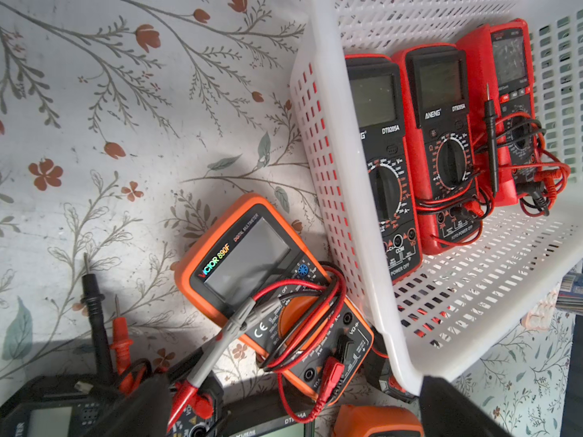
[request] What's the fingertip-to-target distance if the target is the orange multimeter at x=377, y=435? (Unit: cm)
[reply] 20.6cm
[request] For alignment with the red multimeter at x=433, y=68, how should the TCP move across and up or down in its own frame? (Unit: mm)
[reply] right: 131mm, then up: 108mm
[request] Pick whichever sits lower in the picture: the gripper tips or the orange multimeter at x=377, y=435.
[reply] the orange multimeter at x=377, y=435
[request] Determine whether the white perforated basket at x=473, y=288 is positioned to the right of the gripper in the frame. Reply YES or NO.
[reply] YES
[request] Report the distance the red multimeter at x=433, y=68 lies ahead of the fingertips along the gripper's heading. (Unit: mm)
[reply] 223mm
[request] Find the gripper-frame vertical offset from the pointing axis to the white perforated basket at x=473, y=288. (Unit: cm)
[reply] down: 5.8cm
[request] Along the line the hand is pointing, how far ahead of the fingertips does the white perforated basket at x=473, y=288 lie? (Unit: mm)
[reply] 134mm
